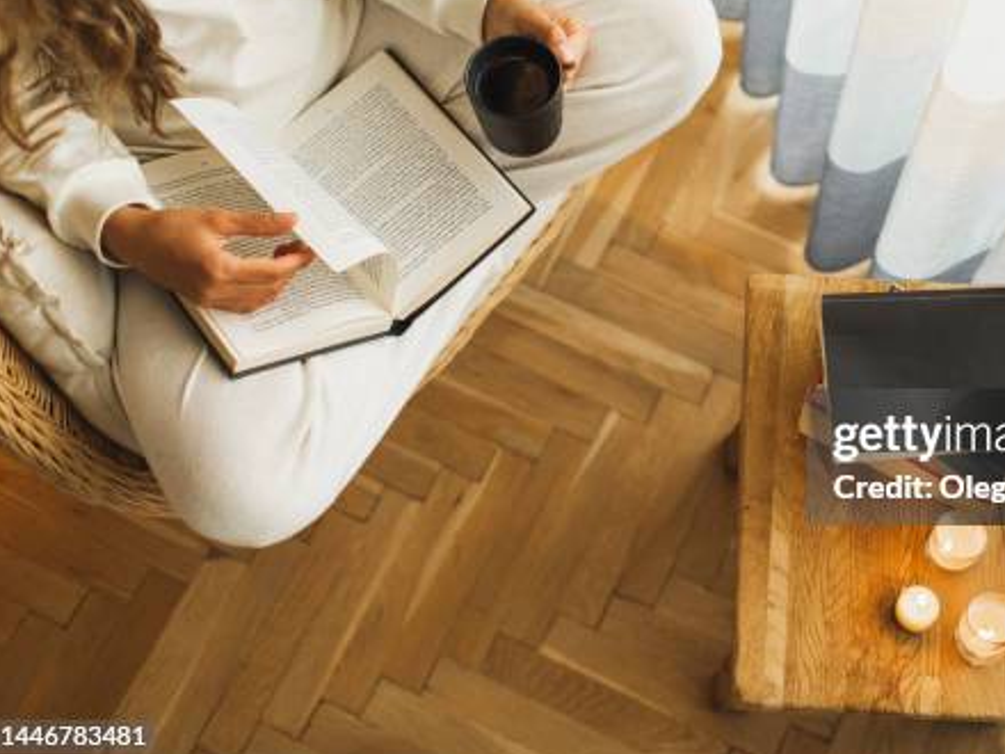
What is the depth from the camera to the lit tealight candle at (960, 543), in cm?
98.7
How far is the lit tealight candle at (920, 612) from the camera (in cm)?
96.8
